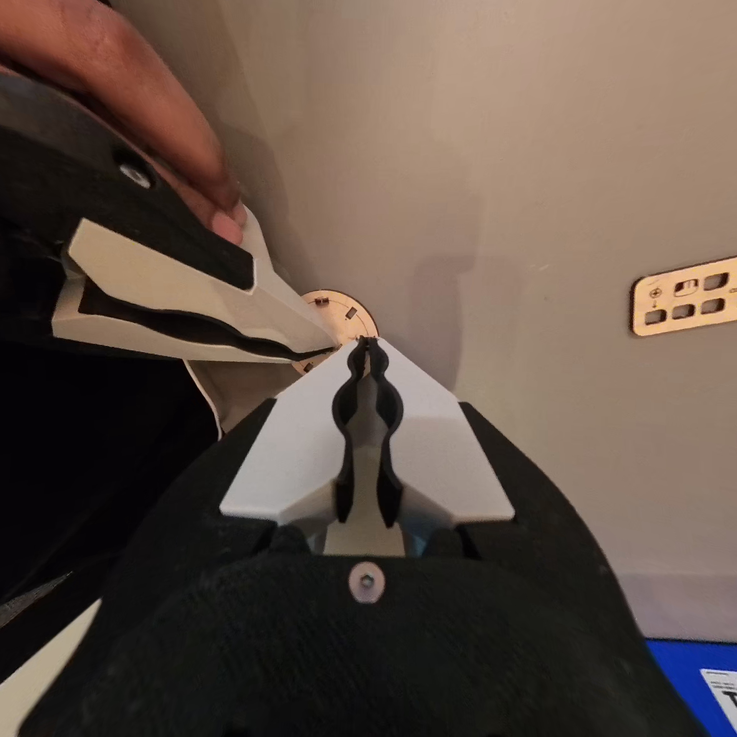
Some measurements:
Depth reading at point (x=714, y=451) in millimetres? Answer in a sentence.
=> It's roughly 149 mm from the lens.
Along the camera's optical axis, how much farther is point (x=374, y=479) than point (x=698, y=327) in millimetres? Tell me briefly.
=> Roughly 72 mm.
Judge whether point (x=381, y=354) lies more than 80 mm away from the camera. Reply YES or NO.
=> YES.
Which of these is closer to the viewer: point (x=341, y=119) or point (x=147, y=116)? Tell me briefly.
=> Point (x=147, y=116).
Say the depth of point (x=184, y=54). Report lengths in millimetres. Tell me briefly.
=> Maybe 122 mm.
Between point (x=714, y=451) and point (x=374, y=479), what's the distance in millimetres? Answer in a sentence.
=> It's about 174 mm.
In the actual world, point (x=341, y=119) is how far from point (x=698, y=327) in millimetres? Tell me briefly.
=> Best guess: 169 mm.
